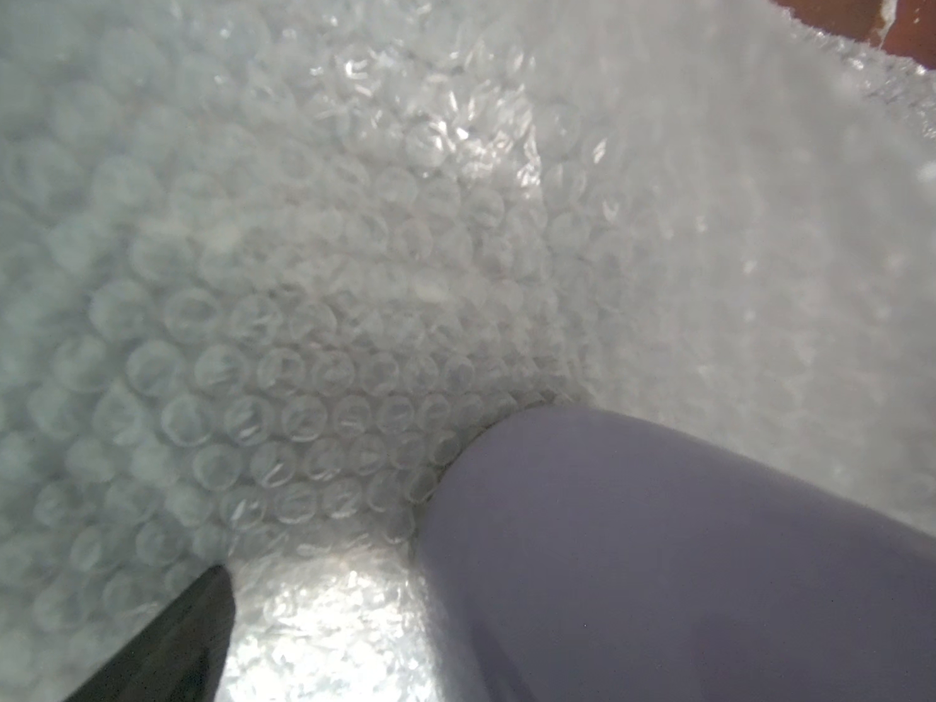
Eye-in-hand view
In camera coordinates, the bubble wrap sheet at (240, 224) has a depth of three inches.
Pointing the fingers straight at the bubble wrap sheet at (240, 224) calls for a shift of one inch left and three inches up.
